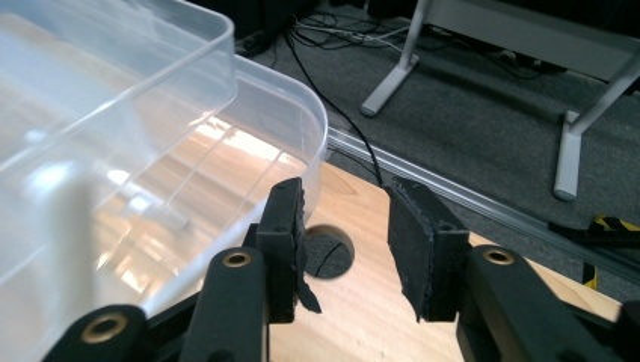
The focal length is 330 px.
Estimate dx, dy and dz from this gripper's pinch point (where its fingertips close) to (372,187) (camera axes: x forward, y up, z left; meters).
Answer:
(0.201, 0.000, -0.042)

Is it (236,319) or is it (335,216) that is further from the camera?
(335,216)

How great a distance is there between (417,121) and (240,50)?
2.854ft

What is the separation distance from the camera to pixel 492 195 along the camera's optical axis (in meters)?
1.167

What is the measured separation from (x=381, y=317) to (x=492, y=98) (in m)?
1.528

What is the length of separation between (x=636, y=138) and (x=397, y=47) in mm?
1111

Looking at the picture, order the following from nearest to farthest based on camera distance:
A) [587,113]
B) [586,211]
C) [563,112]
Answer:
[586,211] < [587,113] < [563,112]

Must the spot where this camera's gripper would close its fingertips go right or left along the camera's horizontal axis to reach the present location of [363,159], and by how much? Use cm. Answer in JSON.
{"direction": "right", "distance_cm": 15.3}

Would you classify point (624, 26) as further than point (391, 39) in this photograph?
No

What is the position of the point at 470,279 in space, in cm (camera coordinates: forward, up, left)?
(6.9, -2.1, -3.2)

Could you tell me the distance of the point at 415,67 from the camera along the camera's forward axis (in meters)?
1.587

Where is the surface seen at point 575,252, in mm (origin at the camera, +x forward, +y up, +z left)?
(1054, -232, -830)

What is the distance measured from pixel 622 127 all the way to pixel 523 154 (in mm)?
556

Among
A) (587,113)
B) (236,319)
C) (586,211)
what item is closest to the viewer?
(236,319)

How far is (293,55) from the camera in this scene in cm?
156.2

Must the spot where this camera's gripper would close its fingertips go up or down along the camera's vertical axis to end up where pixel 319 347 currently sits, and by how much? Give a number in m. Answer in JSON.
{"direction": "down", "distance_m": 0.109}

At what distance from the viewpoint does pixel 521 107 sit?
1.464 meters

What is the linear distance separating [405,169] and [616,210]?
2.513ft

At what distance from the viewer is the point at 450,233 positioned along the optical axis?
71mm

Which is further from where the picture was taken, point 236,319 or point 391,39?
point 391,39

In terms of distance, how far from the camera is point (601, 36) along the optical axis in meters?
1.108

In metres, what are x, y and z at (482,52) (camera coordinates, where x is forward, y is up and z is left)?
(1.693, 0.670, -0.846)

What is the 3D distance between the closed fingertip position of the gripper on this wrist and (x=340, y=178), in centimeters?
20.5

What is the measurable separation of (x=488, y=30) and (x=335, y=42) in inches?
27.56

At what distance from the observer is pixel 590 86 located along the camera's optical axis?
62.57 inches

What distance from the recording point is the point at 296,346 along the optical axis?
0.741 ft

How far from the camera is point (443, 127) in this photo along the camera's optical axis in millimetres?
1351
